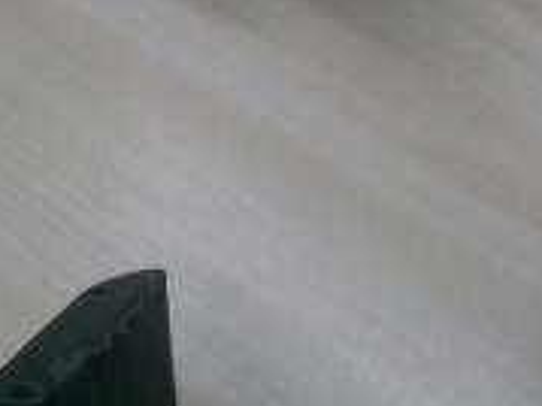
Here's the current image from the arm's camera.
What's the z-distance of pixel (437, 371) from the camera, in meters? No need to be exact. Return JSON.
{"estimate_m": 0.11}

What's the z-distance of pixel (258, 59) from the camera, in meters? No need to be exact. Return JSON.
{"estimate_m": 0.15}

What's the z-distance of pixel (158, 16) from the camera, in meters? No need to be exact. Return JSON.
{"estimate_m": 0.16}

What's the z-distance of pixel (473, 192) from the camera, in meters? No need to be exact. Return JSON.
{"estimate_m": 0.13}

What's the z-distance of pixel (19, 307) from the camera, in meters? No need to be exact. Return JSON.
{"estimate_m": 0.13}

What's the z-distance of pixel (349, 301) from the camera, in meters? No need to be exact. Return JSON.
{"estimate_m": 0.12}

